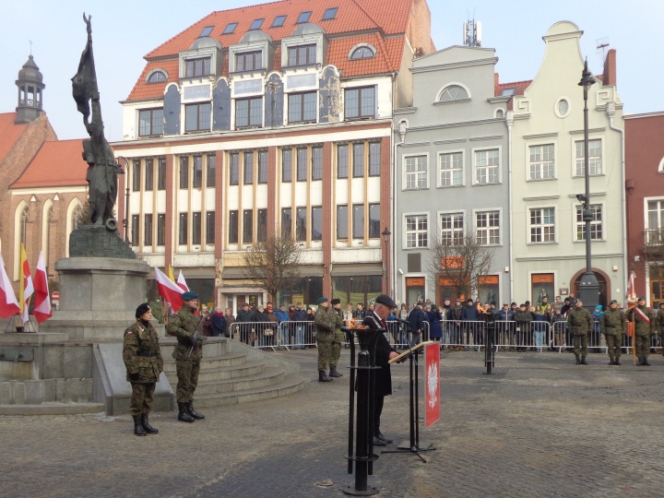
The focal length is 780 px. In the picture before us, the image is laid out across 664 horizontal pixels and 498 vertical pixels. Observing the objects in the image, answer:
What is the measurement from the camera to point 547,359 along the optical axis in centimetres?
2108

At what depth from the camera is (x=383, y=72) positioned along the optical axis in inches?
1618

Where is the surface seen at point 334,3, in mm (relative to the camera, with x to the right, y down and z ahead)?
(142, -15016, 47469)

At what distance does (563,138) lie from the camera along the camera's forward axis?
36.6 m

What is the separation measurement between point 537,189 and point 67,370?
94.7 ft

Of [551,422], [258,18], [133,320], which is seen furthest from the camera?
[258,18]

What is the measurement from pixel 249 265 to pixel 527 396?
87.4ft

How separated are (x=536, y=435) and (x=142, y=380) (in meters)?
4.80

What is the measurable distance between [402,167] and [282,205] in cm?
714

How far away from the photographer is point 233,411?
11456mm

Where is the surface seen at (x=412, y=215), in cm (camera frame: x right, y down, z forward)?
(411, -172, 3957)

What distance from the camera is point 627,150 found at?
35155mm

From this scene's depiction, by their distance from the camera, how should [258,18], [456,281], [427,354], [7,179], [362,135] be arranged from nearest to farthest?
1. [427,354]
2. [456,281]
3. [362,135]
4. [258,18]
5. [7,179]

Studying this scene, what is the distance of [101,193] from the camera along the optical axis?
14962mm

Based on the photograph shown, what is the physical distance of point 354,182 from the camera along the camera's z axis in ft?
136

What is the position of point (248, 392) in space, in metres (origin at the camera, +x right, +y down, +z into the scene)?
(-1.35, 2.33, 12.61)

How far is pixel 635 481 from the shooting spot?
6.99 meters

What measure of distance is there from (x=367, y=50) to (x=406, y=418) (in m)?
34.8

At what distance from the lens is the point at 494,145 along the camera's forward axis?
38.1 metres

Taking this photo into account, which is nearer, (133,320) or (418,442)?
(418,442)

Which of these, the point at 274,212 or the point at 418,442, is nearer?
the point at 418,442

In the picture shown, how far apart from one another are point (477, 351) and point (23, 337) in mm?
15410
